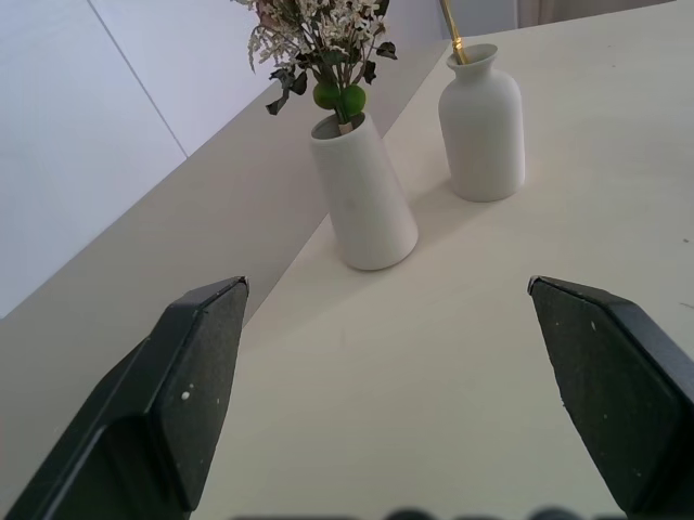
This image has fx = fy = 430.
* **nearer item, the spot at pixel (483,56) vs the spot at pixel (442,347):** the spot at pixel (442,347)
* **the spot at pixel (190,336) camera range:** 70 mm
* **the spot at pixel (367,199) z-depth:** 366 mm
